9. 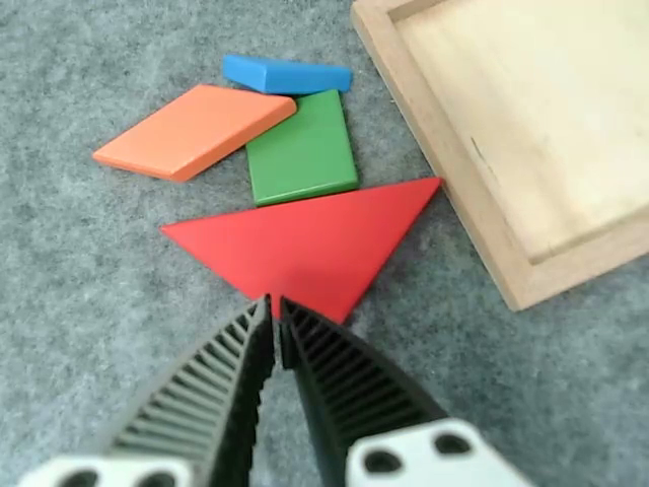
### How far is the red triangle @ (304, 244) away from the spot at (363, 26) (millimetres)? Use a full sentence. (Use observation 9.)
The straight-line distance between the red triangle @ (304, 244) and the spot at (363, 26) is 85 millimeters.

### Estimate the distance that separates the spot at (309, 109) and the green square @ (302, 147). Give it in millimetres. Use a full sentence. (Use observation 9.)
The spot at (309, 109) and the green square @ (302, 147) are 15 millimeters apart.

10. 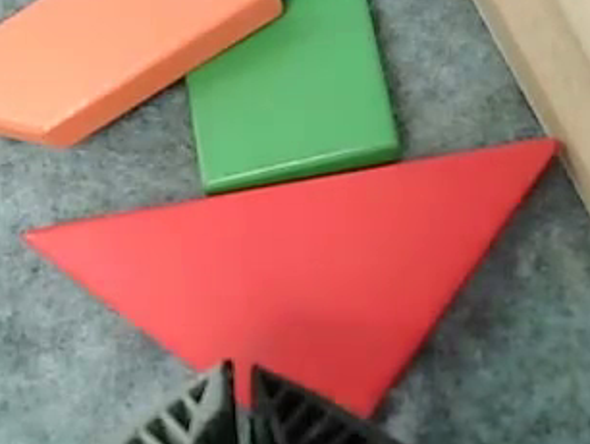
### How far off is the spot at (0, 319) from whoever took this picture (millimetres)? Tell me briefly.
The spot at (0, 319) is at a depth of 165 millimeters.

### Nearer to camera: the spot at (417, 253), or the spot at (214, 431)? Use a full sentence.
From the camera's viewpoint, the closer of the spot at (417, 253) and the spot at (214, 431) is the spot at (214, 431).

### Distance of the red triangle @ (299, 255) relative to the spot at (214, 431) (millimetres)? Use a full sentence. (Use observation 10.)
The segment joining the spot at (214, 431) and the red triangle @ (299, 255) has a length of 44 millimeters.

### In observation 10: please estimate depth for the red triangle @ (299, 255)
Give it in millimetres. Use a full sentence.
The distance between the lens and the red triangle @ (299, 255) is 151 millimeters.

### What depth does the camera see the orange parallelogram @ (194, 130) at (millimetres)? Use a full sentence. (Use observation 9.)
The orange parallelogram @ (194, 130) appears at a camera distance of 163 millimeters.

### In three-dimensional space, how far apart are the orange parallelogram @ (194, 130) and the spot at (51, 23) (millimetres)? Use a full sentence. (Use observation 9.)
In the real scene, the orange parallelogram @ (194, 130) and the spot at (51, 23) are separated by 92 millimeters, point to point.

